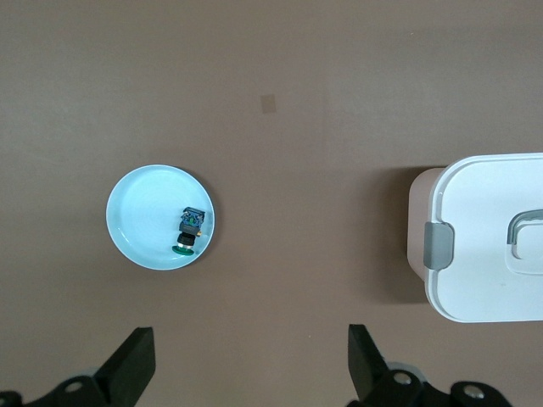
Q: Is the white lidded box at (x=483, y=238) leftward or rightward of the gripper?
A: For alignment with the white lidded box at (x=483, y=238), the direction of travel is right.
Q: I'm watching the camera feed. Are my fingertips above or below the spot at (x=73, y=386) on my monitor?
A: In the image, the fingertips are above the spot at (x=73, y=386).
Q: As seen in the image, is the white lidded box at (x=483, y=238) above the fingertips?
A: Yes.
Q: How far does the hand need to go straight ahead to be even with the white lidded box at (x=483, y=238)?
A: Measured along the approach axis, the fingertips are short of the white lidded box at (x=483, y=238) by 27.3 centimeters.
